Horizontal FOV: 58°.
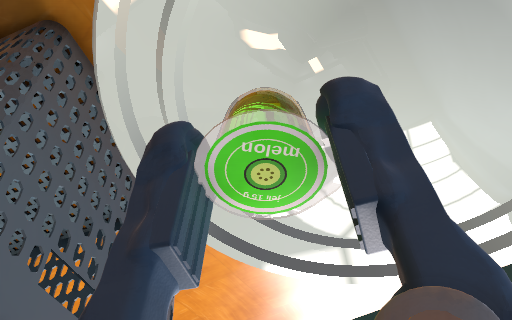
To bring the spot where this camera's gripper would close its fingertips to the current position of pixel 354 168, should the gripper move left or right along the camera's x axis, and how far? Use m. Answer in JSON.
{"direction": "right", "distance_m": 0.017}

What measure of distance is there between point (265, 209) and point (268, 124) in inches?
1.05

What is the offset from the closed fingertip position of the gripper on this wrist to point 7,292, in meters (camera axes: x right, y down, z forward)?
(-0.149, 0.084, 0.148)

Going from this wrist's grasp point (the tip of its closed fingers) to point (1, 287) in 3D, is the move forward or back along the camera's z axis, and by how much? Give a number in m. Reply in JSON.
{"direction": "forward", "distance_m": 0.146}

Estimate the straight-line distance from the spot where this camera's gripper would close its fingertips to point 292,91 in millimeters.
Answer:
386

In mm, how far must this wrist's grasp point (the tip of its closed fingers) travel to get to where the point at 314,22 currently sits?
275

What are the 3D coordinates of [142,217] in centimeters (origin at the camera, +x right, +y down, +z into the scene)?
(-2.5, 1.3, 10.3)

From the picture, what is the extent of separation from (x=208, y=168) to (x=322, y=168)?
2.7 centimetres

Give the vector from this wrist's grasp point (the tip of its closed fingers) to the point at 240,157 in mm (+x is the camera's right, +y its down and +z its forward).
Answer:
(-6, 5, -15)

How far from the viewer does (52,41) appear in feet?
1.383

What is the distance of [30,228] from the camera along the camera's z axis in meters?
0.308

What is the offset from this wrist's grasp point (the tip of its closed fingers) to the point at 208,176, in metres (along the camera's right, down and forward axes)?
(-0.014, 0.010, -0.011)

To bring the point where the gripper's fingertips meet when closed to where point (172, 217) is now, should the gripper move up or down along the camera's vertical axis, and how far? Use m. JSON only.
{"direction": "down", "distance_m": 0.018}

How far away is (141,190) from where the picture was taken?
0.110m

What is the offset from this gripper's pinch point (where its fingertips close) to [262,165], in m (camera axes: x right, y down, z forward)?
(-0.001, 0.007, -0.013)

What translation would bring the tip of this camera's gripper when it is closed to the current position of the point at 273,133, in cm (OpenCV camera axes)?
(0.1, 0.0, -1.9)

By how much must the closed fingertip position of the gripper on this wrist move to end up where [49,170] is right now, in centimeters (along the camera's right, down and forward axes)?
(-15.9, 1.4, 22.6)

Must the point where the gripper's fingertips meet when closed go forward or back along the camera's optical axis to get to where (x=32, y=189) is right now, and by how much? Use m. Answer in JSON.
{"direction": "forward", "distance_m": 0.201}

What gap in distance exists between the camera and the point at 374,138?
0.097 m
